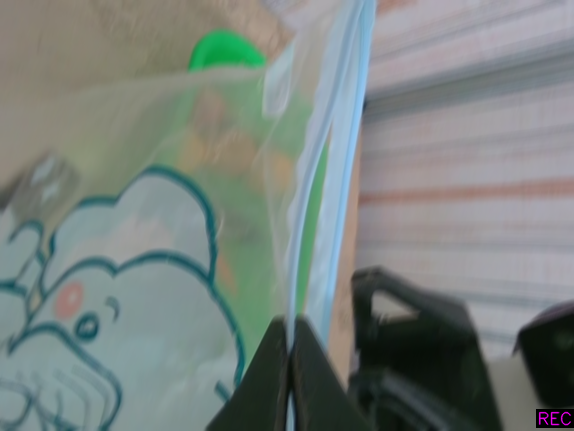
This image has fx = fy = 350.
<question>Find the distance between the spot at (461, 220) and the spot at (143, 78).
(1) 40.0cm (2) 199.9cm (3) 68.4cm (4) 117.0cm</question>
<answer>(3) 68.4cm</answer>
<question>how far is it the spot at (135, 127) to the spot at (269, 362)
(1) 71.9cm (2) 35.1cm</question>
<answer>(2) 35.1cm</answer>
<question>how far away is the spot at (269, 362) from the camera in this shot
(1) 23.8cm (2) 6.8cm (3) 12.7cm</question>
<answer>(2) 6.8cm</answer>
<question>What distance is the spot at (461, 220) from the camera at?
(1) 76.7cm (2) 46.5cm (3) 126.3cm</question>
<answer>(1) 76.7cm</answer>
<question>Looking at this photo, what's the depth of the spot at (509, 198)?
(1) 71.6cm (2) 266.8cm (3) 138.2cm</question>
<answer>(1) 71.6cm</answer>
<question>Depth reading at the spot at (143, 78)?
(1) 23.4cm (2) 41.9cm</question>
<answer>(2) 41.9cm</answer>
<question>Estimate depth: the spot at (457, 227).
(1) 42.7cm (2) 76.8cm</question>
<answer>(2) 76.8cm</answer>
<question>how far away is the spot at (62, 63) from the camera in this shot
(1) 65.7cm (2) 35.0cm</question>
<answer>(2) 35.0cm</answer>
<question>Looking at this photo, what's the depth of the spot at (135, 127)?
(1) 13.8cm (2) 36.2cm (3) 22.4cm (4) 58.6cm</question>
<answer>(2) 36.2cm</answer>
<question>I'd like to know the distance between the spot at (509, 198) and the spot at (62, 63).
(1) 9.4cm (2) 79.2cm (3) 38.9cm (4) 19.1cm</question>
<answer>(2) 79.2cm</answer>
